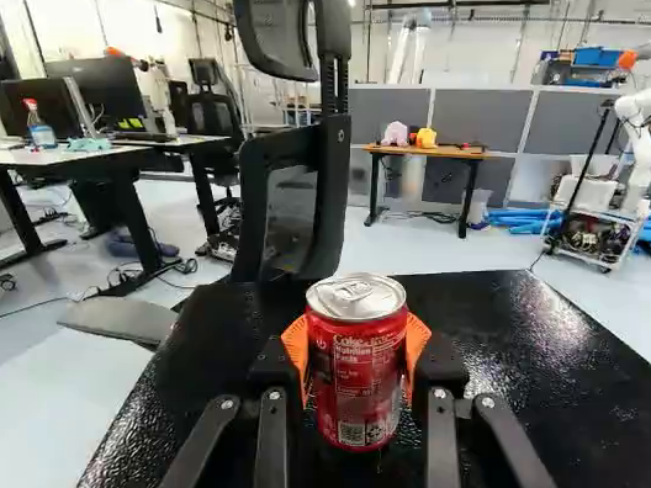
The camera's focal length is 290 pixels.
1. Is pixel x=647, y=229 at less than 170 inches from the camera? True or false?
true
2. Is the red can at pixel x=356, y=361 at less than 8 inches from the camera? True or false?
true
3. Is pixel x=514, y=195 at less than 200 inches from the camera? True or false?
true
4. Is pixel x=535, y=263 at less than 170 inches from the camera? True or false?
true
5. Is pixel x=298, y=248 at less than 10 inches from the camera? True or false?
false
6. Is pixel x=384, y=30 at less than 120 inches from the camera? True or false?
false
